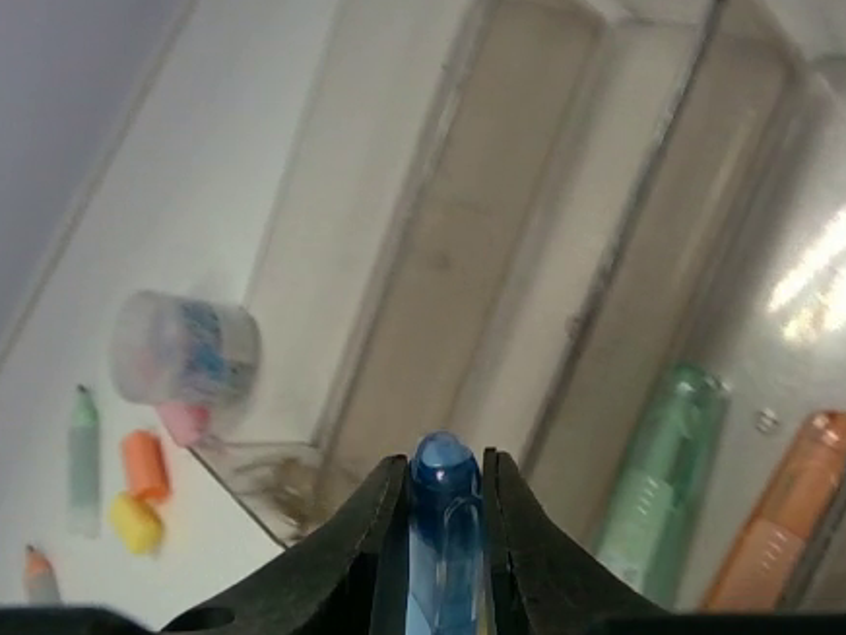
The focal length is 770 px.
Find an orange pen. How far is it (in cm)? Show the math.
Pixel: (782, 513)
Endpoints: (759, 501), (814, 531)
Apparent size = √((814 - 759)² + (531 - 501)²) = 63 px
Real size ≈ 1.8 cm
Depth = focal length × real size / apparent size = 770 × 1.8 / 63 = 22.0 cm
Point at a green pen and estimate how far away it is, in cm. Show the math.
Pixel: (666, 474)
Endpoints: (621, 469), (701, 492)
Apparent size = √((701 - 621)² + (492 - 469)²) = 83 px
Real size ≈ 2.7 cm
Depth = focal length × real size / apparent size = 770 × 2.7 / 83 = 25.0 cm
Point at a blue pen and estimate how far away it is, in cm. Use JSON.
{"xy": [443, 581], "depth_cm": 15.0}
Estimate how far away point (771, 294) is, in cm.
23.9
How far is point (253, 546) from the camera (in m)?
0.401
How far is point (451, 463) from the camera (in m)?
0.140
